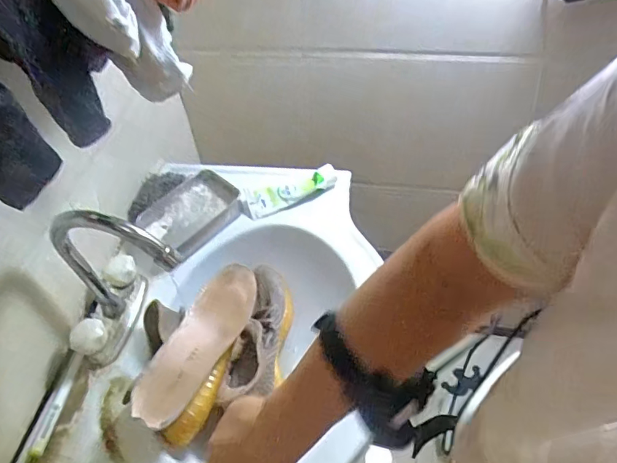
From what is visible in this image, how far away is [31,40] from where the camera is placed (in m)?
0.395

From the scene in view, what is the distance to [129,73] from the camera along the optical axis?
495mm

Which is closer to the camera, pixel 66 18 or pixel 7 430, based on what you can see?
pixel 66 18

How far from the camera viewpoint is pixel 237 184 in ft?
2.681

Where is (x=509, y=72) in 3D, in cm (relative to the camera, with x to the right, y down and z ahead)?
(31.4, -24.8, 74.2)

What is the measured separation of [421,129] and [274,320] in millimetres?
449

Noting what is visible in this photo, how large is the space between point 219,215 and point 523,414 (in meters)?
0.555

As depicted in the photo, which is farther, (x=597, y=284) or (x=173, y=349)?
(x=173, y=349)

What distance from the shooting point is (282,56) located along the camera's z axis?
0.782 meters

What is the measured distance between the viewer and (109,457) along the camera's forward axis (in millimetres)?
542

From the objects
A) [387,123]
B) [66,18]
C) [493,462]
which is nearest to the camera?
[493,462]

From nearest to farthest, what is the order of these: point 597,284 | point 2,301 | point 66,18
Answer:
point 597,284 < point 66,18 < point 2,301

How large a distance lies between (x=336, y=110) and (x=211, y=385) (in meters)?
0.529

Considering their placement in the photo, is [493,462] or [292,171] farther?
[292,171]

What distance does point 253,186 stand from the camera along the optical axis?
2.679ft

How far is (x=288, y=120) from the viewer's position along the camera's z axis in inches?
35.00

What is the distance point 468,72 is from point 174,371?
0.618 meters

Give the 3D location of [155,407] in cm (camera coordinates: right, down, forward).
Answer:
(-16.7, 19.1, 51.7)

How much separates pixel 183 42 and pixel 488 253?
683 millimetres

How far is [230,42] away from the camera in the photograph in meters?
0.773

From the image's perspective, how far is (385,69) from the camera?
0.775 m

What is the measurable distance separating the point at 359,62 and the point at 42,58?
1.632 ft

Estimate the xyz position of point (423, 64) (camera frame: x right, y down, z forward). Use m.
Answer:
(0.183, -0.267, 0.759)
